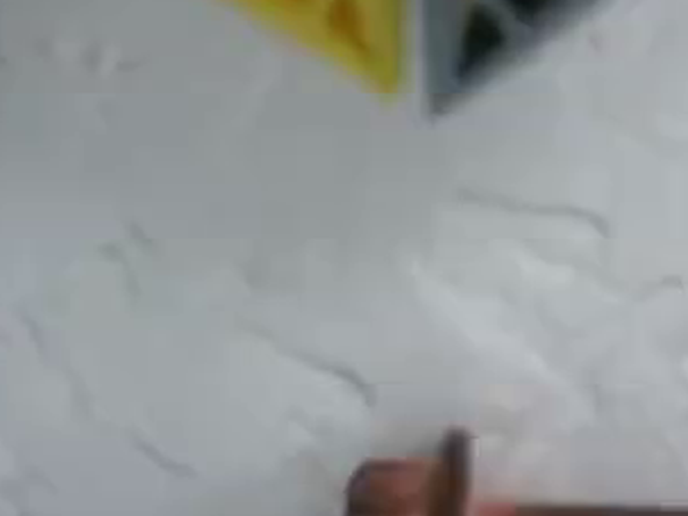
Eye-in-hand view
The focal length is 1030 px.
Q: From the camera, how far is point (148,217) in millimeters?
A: The depth is 159 millimeters.
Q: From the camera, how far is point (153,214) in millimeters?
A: The depth is 159 millimeters.
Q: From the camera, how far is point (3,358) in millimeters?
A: The depth is 157 millimeters.
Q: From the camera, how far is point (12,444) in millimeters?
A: The depth is 156 millimeters.
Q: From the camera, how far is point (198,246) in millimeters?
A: The depth is 158 millimeters.
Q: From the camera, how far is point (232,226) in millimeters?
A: The depth is 158 millimeters.
